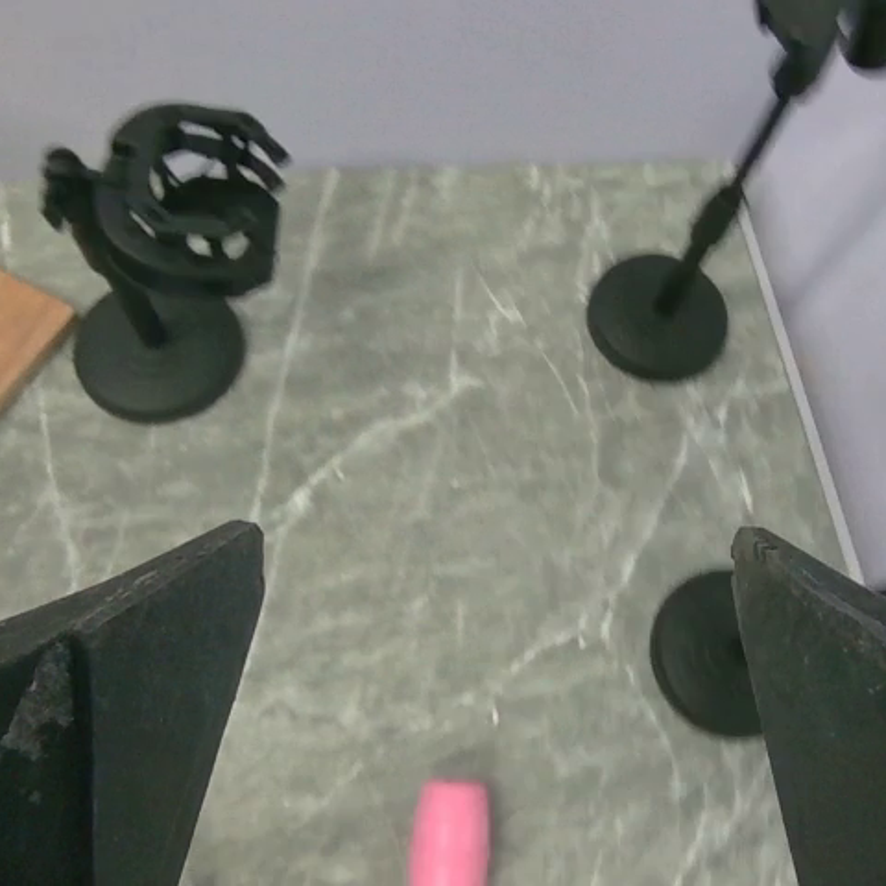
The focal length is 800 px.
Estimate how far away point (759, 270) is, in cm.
66.1
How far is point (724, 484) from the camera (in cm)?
57.7
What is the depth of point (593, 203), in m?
0.657
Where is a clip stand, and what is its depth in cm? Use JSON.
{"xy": [174, 235], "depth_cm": 37.5}
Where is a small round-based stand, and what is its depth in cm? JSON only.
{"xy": [696, 641], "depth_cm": 51.1}
